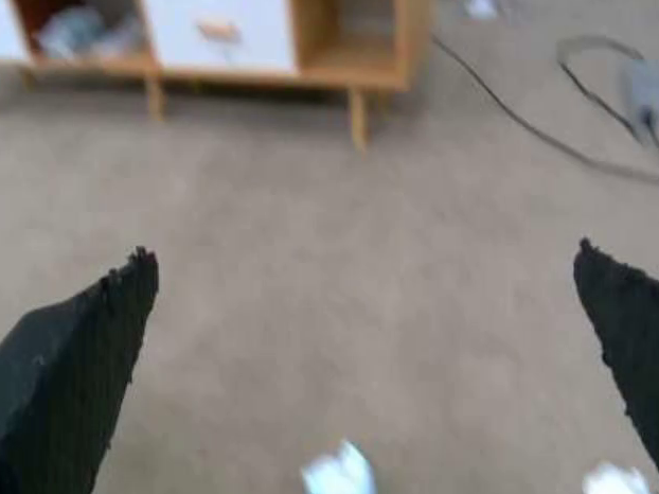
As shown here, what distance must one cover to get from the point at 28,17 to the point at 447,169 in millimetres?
1390

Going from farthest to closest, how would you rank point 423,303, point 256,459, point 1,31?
point 1,31
point 423,303
point 256,459

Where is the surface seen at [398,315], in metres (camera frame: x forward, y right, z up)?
(0.984, 0.134, -0.098)

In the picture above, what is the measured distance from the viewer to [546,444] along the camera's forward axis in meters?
0.763

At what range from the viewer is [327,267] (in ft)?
3.633

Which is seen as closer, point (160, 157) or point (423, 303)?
point (423, 303)

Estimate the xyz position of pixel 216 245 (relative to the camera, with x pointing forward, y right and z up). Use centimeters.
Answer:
(121.0, -26.2, 0.3)

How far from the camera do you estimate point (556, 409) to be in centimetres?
80.3

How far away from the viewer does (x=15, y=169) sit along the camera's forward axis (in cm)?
160.3

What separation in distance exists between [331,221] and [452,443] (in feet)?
1.788

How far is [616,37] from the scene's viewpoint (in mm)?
1708

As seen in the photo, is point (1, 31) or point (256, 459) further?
point (1, 31)

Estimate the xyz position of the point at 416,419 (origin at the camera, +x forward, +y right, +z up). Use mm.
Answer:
(822, 141, -207)

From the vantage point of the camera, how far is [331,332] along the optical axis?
0.976m

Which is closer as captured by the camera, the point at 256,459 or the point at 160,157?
the point at 256,459

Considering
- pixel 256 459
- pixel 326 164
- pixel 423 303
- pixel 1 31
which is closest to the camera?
pixel 256 459

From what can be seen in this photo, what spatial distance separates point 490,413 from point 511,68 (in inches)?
43.41

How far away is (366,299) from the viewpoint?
1.022 meters

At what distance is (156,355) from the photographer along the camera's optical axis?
987 millimetres

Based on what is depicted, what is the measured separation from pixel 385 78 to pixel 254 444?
0.782m

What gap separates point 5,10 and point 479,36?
5.194ft

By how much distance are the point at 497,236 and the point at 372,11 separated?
2.340ft

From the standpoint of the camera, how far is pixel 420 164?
4.387 ft
